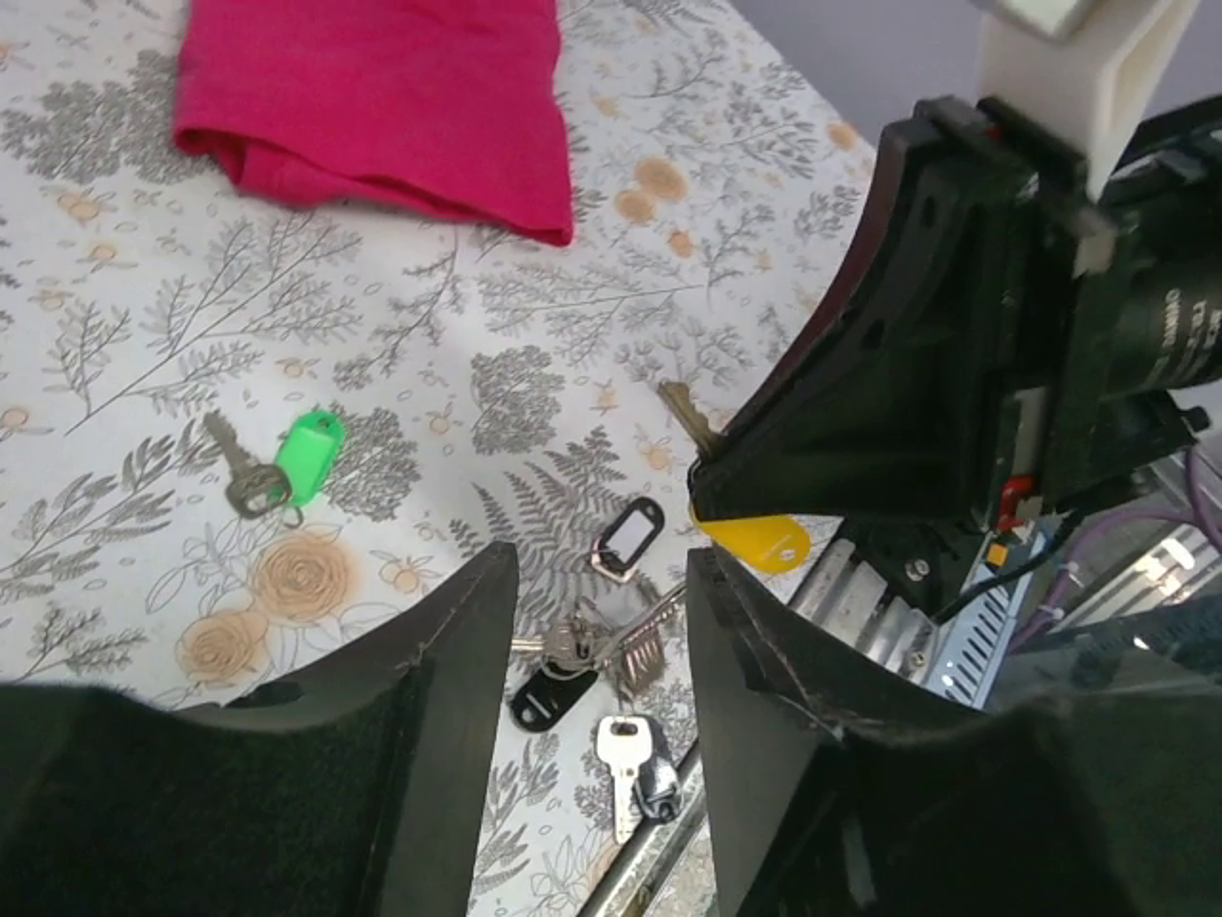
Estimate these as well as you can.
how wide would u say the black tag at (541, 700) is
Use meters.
Somewhere near 0.023 m.
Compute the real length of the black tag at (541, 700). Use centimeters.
3.4 cm, roughly.
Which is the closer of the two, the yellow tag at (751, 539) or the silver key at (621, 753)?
Pretty sure it's the yellow tag.
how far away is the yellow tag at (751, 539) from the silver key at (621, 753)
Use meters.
About 0.148 m.
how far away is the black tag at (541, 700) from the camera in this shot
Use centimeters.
33.3 cm.
